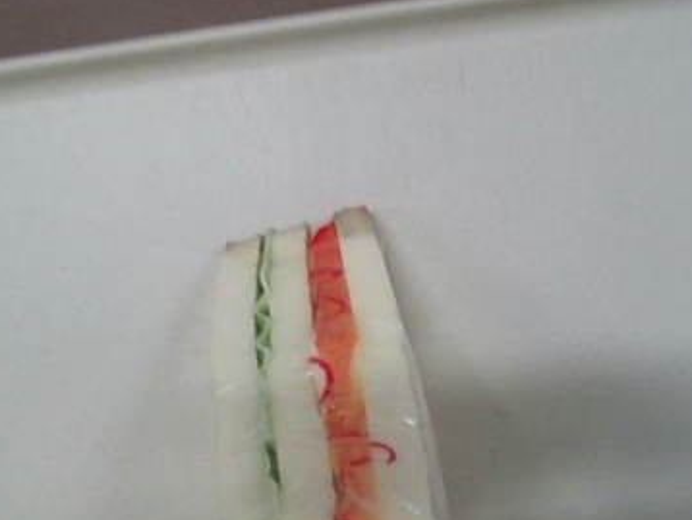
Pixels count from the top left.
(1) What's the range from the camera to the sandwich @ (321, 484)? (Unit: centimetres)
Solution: Roughly 16.6 centimetres.
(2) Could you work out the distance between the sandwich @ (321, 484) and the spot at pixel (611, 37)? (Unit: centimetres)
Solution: The distance is about 16.1 centimetres.
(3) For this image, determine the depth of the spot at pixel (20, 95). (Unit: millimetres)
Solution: 240 millimetres from the camera.
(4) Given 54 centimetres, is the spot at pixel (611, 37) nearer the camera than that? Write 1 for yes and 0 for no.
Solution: 1
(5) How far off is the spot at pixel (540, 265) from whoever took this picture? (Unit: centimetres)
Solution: Roughly 23.3 centimetres.
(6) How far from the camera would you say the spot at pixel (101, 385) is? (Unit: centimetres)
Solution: That's 23.7 centimetres.
